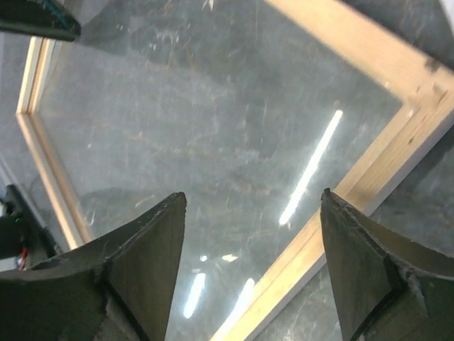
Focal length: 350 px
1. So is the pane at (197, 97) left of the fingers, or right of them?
left
